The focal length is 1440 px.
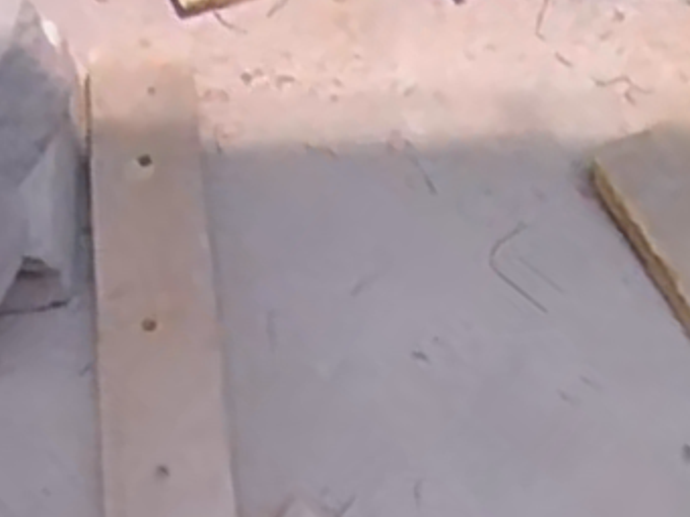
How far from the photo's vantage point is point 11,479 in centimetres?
67.9

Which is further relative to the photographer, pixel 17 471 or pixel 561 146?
pixel 561 146

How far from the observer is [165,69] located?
2.525 ft

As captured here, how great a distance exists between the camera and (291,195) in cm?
74.6

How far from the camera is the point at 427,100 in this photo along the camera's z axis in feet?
2.62

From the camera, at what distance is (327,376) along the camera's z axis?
0.70m

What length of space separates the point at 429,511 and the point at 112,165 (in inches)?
9.21

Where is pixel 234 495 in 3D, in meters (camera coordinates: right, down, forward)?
(-0.049, 0.106, 0.647)

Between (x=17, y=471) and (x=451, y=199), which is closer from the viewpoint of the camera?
(x=17, y=471)

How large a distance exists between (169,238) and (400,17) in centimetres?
21.1

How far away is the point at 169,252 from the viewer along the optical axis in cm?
69.9

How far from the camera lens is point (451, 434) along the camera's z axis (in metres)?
0.69

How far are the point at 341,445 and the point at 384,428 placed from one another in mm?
23

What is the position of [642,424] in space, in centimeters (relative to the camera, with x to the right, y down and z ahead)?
(14.3, 8.0, 69.1)

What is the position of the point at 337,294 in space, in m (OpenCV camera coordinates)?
(-0.003, 0.018, 0.720)

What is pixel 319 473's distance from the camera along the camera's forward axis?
66.8 centimetres

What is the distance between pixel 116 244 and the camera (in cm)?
70.1

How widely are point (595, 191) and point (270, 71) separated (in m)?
0.19

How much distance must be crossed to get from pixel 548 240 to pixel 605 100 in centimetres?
10.6

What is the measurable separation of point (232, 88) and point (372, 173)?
0.307ft

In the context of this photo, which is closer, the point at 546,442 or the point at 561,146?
the point at 546,442
